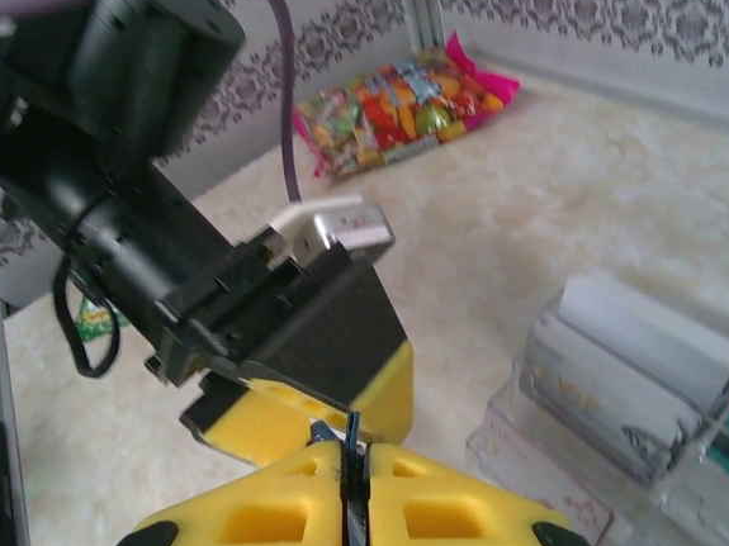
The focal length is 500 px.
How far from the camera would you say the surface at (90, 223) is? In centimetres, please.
~20 cm

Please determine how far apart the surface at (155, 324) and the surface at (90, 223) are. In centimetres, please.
~6 cm

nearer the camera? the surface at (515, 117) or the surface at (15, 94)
the surface at (15, 94)

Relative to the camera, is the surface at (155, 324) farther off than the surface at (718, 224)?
no

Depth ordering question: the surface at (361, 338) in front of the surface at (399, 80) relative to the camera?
yes

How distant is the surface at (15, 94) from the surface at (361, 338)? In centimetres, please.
~16 cm

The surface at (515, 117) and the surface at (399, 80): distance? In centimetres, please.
~14 cm

